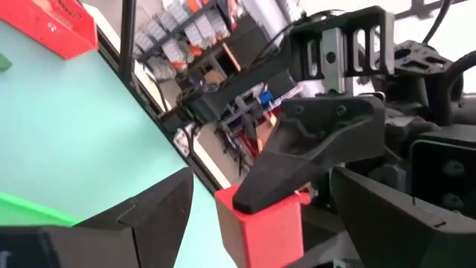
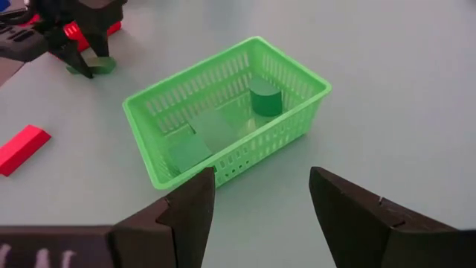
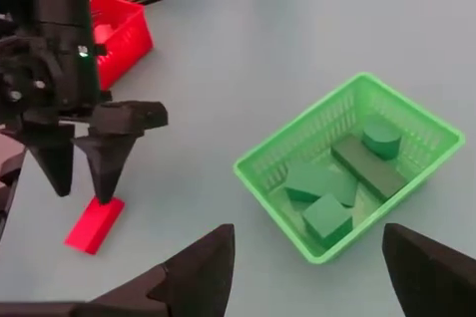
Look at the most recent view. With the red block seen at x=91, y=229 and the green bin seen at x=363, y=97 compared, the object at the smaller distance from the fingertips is the green bin.
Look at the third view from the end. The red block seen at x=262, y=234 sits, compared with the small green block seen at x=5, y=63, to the right in the photo.
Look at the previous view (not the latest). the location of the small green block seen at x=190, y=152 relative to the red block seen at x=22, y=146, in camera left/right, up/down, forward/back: 20.6 centimeters to the right, 0.1 centimeters down and 7.2 centimeters back
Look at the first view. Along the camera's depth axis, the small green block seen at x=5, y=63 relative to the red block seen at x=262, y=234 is farther.
